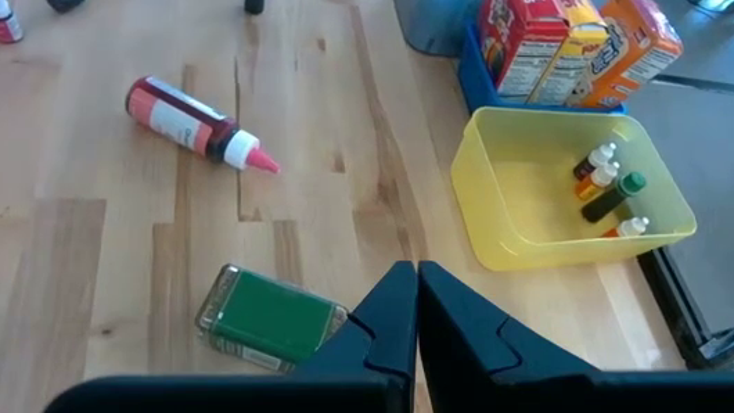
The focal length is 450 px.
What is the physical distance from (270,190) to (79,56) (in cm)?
19.4

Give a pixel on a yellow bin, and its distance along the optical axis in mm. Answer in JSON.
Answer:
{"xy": [496, 232], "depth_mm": 333}

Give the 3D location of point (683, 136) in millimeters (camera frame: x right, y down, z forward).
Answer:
(1169, -258, 1617)

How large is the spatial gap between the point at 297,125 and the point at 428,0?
0.18m

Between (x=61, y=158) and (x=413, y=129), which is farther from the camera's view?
(x=413, y=129)

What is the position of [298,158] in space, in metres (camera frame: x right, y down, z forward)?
(-0.056, -0.039, 0.377)

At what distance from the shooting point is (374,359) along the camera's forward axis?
0.201ft

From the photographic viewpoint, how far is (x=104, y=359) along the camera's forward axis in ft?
0.88

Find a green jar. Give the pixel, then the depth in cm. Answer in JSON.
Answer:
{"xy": [267, 320], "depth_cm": 26.2}

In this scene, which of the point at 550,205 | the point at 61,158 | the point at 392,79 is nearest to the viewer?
the point at 61,158

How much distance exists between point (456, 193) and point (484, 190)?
0.05 metres

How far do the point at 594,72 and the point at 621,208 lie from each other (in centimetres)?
12.9

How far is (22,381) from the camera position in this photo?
0.832ft

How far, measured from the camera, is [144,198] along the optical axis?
0.33 meters

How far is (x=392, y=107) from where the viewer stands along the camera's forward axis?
434 mm

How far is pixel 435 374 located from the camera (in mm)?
85

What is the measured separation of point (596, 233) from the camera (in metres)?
0.42

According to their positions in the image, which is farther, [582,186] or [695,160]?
[695,160]

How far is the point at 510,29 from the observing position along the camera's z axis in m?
0.37
